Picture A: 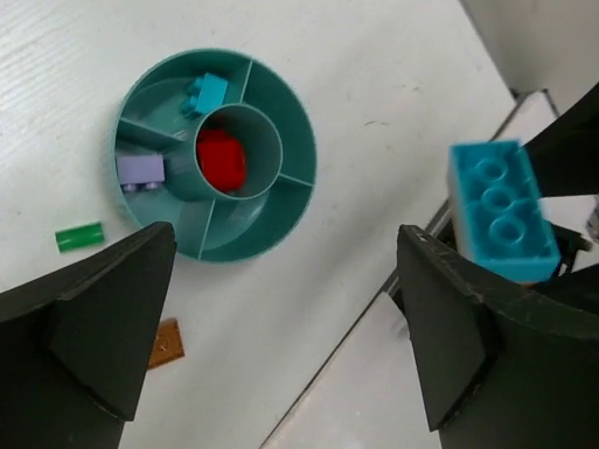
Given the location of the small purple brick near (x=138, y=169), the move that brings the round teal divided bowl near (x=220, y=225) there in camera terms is 46 millimetres to the left, 45 millimetres up and 70 millimetres back.
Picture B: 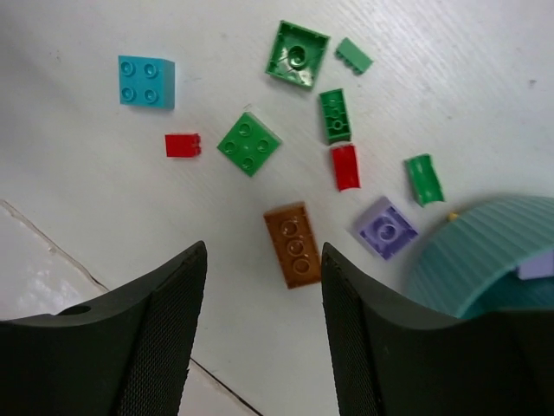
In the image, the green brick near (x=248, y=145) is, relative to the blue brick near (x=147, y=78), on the right.
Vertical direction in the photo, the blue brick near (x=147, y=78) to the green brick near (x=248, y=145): down.
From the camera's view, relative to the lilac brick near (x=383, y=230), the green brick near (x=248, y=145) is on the left.
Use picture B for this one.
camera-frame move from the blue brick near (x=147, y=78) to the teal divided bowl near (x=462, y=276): 184 millimetres to the right, 123 millimetres down and 45 millimetres back
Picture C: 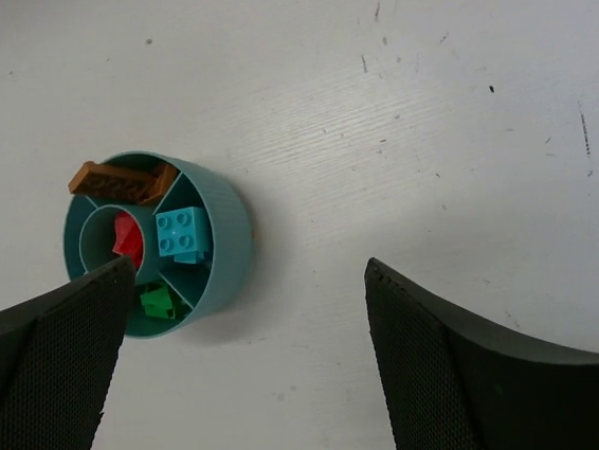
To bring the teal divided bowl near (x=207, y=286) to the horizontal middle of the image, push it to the right.
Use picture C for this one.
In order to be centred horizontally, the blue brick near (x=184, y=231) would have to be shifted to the right.
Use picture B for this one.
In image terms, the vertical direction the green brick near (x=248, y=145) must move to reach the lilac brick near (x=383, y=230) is down.
